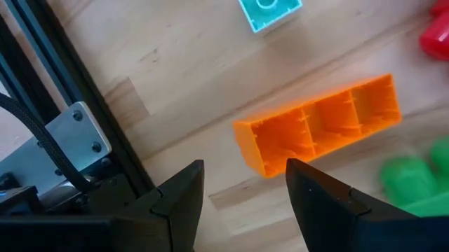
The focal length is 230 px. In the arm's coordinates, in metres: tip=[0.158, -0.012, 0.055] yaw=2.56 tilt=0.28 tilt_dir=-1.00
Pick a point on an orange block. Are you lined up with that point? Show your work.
Orange block: at (302, 131)
Going straight down, the gripper lands at: (253, 154)
Offset right in the picture ≈ 0.026 m
Offset up in the picture ≈ 0.013 m
Picture right, in the arm's axes = (cos(yaw), sin(yaw)) = (cos(2.56), sin(2.56)) = (-0.836, 0.549)
Picture up, in the arm's axes = (-sin(yaw), cos(yaw)) = (-0.549, -0.836)
Move = offset right × picture right + offset up × picture up = 0.026 × (-0.836, 0.549) + 0.013 × (-0.549, -0.836) = (-0.029, 0.003) m
Goal = tip + move = (0.158, -0.012) + (-0.029, 0.003) = (0.129, -0.009) m
Distance to move = √((-0.029)² + 0.003²) = 0.029 m
Lined up (within 0.02 m)? 0.029 ≥ 0.02, so no
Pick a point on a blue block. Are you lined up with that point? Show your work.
Blue block: at (265, 11)
Going straight down, the gripper lands at: (253, 154)
Offset right in the picture ≈ 0.002 m
Offset up in the picture ≈ 0.081 m
Picture right, in the arm's axes = (cos(yaw), sin(yaw)) = (cos(2.56), sin(2.56)) = (-0.836, 0.549)
Picture up, in the arm's axes = (-sin(yaw), cos(yaw)) = (-0.549, -0.836)
Move = offset right × picture right + offset up × picture up = 0.002 × (-0.836, 0.549) + 0.081 × (-0.549, -0.836) = (-0.046, -0.067) m
Goal = tip + move = (0.158, -0.012) + (-0.046, -0.067) = (0.112, -0.079) m
Distance to move = √((-0.046)² + (-0.067)²) = 0.081 m
Lined up (within 0.02 m)? 0.081 ≥ 0.02, so no
